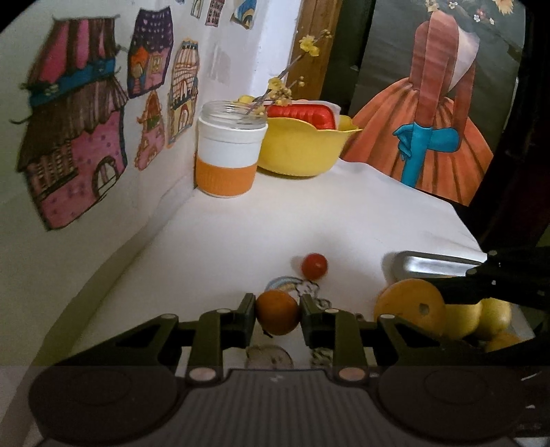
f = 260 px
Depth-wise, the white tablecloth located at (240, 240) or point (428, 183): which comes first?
white tablecloth located at (240, 240)
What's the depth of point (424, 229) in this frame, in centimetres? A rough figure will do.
35
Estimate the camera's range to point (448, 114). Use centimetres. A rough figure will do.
60
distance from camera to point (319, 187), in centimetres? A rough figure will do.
39
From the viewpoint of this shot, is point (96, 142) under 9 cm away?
no
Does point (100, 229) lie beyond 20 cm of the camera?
no
